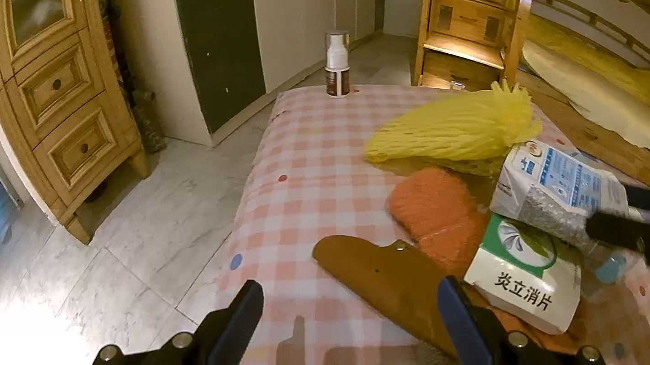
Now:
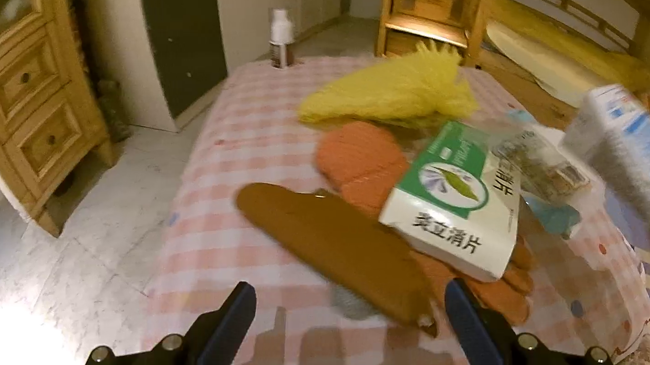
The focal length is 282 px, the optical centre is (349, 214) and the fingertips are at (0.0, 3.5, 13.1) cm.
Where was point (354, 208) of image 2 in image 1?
[433, 261]
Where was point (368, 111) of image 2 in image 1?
[439, 152]
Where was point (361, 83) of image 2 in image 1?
[429, 121]
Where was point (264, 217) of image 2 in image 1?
[345, 271]
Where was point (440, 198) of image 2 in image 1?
[518, 257]
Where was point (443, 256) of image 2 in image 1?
[518, 313]
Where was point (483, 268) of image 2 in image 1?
[552, 323]
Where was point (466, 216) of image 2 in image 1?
[540, 275]
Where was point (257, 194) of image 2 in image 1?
[337, 246]
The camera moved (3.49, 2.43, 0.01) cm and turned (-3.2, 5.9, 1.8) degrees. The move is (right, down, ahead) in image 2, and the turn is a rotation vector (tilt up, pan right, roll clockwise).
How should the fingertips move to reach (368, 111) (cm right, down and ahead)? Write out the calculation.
In image 1: (439, 152)
Lens distortion: too large to triangulate
Depth ~ 21.2 cm
Right of the camera ~ 1.5 cm
Down from the camera ~ -8.1 cm
From the fingertips = (right, down, depth) - fingertips = (1.5, -8.1, 21.2) - (0.0, 3.5, 13.1) = (1.5, -11.6, 8.1) cm
Between the fingers? no
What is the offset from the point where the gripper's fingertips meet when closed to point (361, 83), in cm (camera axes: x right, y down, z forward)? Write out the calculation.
In image 1: (429, 121)
Lens distortion: too large to triangulate
Depth ~ 23.6 cm
Right of the camera ~ 1.1 cm
Down from the camera ~ -11.9 cm
From the fingertips = (right, down, depth) - fingertips = (1.1, -11.9, 23.6) - (0.0, 3.5, 13.1) = (1.1, -15.4, 10.5) cm
Between the fingers? no
